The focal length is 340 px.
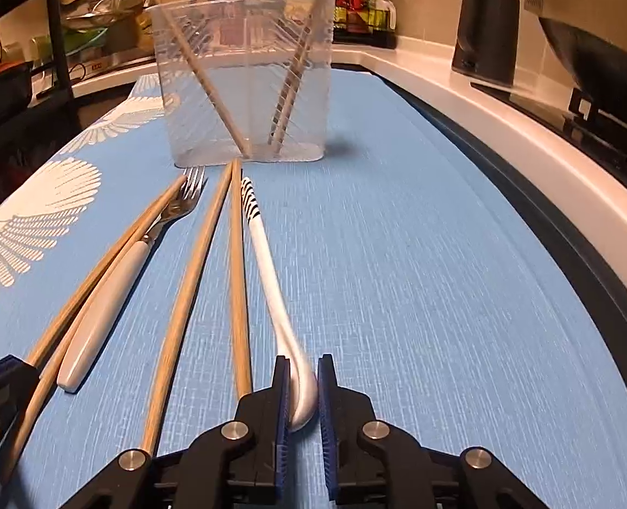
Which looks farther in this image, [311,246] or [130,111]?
[130,111]

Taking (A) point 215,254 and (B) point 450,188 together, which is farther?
(B) point 450,188

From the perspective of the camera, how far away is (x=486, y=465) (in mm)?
58

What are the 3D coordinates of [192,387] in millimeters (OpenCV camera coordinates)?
(-49, 53, 122)

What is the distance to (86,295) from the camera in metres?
0.153

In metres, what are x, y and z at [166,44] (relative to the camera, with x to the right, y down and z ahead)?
(-0.118, -0.178, 0.217)

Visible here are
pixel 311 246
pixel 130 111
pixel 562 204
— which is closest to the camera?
pixel 311 246

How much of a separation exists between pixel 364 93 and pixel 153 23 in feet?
1.193

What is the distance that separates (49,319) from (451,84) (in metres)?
0.564

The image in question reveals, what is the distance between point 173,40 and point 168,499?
0.294 metres

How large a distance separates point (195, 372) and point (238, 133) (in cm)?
21.6

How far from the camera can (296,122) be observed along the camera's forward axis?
0.903 feet

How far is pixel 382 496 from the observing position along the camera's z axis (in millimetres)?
59

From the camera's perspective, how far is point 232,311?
153mm

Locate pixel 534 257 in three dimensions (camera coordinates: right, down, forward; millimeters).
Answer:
(159, -2, 201)

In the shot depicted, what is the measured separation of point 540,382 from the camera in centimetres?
12.6

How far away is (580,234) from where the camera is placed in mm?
202

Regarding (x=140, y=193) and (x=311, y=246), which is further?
(x=140, y=193)

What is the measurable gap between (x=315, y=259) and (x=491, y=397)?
0.117 meters

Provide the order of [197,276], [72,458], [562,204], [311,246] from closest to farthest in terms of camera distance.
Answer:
[72,458], [197,276], [311,246], [562,204]

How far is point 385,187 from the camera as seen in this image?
0.840 feet

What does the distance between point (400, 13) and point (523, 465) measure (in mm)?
1282

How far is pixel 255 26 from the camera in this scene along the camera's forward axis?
21.6 cm
